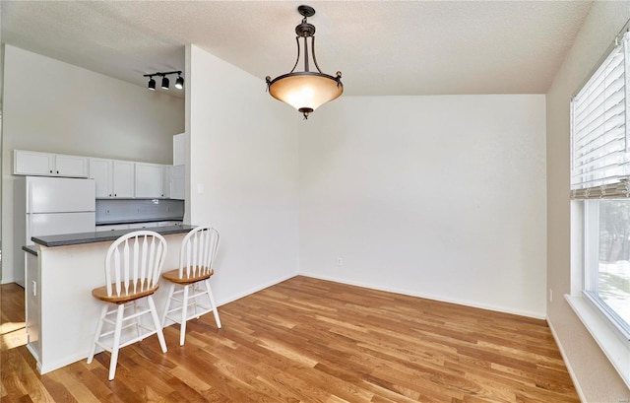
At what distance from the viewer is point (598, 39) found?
1638 millimetres

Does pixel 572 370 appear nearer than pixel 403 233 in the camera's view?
Yes

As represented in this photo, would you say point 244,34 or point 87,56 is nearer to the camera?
point 244,34

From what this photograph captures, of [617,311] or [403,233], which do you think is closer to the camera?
[617,311]

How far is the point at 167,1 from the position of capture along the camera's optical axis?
221 centimetres

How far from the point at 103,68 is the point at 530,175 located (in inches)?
230

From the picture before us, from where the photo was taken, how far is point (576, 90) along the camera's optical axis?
1.99 meters

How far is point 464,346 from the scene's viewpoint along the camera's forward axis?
2.44 m

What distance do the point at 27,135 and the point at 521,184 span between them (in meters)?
6.35

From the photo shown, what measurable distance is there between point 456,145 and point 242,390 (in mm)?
3339

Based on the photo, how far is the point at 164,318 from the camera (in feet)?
8.80

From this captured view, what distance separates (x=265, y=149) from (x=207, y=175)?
1.07 meters

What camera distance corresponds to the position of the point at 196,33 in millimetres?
2670

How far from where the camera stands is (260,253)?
3.92m

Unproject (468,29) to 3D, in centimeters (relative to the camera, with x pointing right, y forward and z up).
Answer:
(116, 214, 131)

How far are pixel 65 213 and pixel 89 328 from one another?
2429 mm

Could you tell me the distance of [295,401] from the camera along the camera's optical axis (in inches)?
69.6

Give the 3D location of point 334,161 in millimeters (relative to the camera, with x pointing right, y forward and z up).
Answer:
(293, 4309, 616)

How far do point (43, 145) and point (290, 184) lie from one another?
355cm

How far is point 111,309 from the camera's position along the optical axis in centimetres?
236

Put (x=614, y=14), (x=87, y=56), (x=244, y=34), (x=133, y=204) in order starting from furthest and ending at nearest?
(x=133, y=204), (x=87, y=56), (x=244, y=34), (x=614, y=14)

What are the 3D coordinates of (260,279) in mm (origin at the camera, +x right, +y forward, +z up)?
(-757, 3914, -1078)

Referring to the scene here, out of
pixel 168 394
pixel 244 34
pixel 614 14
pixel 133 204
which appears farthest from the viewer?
pixel 133 204
